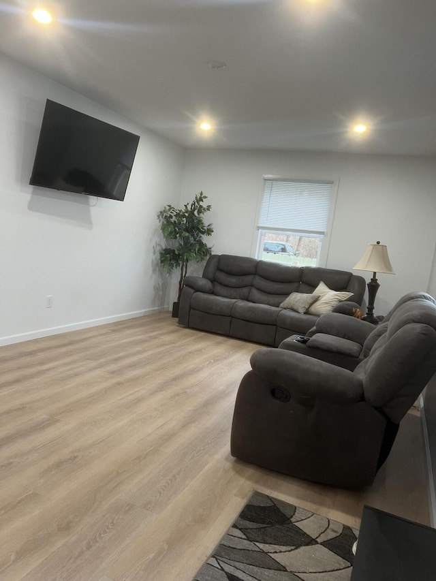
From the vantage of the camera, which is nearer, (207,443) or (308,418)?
(308,418)

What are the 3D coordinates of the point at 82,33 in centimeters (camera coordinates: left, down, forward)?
(94, -179, 294)

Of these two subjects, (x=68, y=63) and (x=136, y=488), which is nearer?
(x=136, y=488)

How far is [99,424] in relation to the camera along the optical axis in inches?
101

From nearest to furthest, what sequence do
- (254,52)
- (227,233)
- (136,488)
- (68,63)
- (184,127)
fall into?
(136,488) → (254,52) → (68,63) → (184,127) → (227,233)

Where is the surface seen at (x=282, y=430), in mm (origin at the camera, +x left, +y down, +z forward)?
(-330, 716, 2168)

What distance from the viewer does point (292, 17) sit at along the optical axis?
2416 millimetres

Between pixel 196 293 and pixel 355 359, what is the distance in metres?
2.84

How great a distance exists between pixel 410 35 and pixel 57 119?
286 centimetres

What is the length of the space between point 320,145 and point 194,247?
212cm

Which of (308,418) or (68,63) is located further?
(68,63)

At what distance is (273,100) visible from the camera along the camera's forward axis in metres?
3.82

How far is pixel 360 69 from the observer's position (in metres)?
2.97

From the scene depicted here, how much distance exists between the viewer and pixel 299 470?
216 centimetres

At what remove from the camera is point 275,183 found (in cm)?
597

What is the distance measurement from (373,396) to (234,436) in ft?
2.55

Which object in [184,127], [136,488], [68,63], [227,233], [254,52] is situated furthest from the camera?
[227,233]

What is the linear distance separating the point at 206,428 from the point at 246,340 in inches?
105

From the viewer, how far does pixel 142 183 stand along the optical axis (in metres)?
5.52

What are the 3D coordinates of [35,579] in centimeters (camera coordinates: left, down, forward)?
(60, 95, 139)

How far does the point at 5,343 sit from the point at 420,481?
350 cm

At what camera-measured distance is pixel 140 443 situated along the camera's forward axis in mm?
2400

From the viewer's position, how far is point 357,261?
18.3ft
